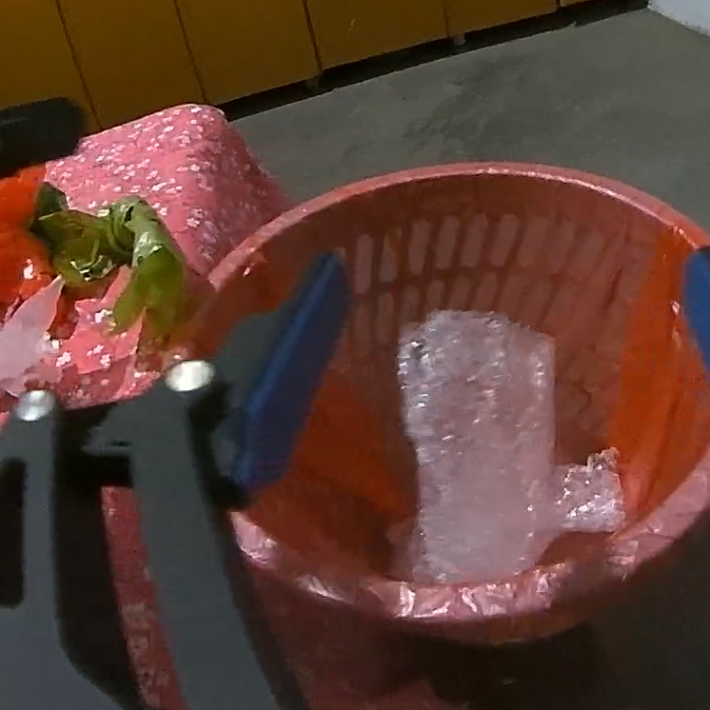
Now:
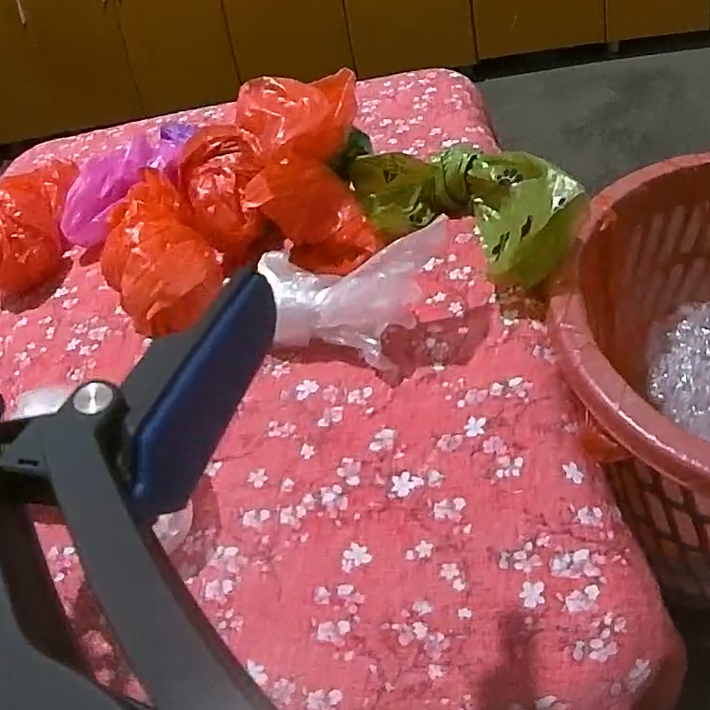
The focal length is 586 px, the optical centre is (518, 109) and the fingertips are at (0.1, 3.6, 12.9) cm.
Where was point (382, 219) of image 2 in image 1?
[63, 275]
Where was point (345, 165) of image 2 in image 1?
[37, 224]
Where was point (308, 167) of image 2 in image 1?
out of view
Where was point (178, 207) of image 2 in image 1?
out of view
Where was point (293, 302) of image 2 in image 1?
out of view
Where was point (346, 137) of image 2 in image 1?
[36, 198]
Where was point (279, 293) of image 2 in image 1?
out of view
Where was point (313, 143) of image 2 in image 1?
[2, 208]
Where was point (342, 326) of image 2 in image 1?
[9, 380]
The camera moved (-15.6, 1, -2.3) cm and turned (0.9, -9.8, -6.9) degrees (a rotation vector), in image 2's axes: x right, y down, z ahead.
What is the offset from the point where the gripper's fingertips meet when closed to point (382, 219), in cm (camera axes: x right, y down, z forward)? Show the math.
In image 1: (63, 275)
Lens distortion: too large to triangulate
Estimated depth ≈ 32.7 cm
Right of the camera ≈ -7.9 cm
Down from the camera ≈ 6.3 cm
From the fingertips = (right, down, depth) - fingertips = (-7.9, 6.3, 32.7) - (0.1, 3.6, 12.9) = (-8.0, 2.7, 19.8) cm
Between the fingers? no
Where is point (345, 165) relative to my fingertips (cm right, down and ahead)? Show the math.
In image 1: (37, 224)
Lens distortion: too large to triangulate
Estimated depth ≈ 35.1 cm
Right of the camera ≈ -10.8 cm
Down from the camera ≈ 3.5 cm
From the fingertips = (right, down, depth) - fingertips = (-10.8, 3.5, 35.1) - (0.1, 3.6, 12.9) = (-10.9, -0.1, 22.2) cm
Between the fingers? no
